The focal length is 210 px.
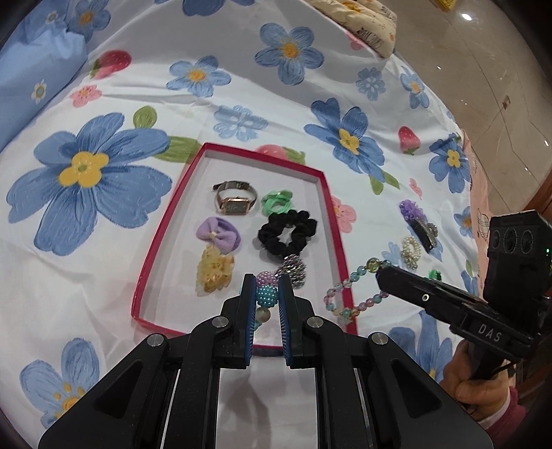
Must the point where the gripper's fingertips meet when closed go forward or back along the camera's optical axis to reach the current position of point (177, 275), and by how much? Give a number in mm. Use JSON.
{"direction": "forward", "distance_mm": 70}

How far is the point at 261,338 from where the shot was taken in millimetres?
187

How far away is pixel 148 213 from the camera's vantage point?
0.23 meters

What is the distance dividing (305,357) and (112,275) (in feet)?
0.63

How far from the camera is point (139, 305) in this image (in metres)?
0.15

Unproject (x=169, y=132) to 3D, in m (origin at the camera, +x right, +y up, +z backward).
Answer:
(-0.168, 0.164, -0.316)

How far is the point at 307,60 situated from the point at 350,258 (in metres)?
0.48

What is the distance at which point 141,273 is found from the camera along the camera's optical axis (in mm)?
165

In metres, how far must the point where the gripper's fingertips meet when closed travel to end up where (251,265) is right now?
0.11

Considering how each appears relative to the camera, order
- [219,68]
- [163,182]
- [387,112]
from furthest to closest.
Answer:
1. [387,112]
2. [219,68]
3. [163,182]

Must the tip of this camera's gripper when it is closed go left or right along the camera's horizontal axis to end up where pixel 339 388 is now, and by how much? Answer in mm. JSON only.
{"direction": "right", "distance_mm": 21}

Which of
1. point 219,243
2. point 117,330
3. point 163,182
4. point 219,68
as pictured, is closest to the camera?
point 117,330

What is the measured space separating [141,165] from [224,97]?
10.21 inches

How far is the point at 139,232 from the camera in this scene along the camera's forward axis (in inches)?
8.15

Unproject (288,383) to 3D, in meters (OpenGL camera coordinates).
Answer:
(0.018, -0.126, -0.137)

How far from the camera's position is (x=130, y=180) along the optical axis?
0.780 feet

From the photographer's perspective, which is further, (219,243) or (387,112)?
(387,112)

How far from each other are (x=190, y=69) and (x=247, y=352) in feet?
1.74

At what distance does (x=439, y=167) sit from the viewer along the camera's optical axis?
0.60 m

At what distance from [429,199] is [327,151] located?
0.49 metres

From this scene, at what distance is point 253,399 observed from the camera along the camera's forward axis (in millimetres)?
121

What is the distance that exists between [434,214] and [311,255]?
2.087 feet

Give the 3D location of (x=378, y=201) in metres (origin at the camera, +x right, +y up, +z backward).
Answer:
(0.250, 0.057, -0.424)

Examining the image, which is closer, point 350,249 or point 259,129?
point 350,249

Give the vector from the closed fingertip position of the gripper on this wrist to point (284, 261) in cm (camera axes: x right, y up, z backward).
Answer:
(2.1, -0.4, -11.0)

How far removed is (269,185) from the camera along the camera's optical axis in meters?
0.34

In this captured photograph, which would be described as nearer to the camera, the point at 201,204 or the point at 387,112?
the point at 201,204
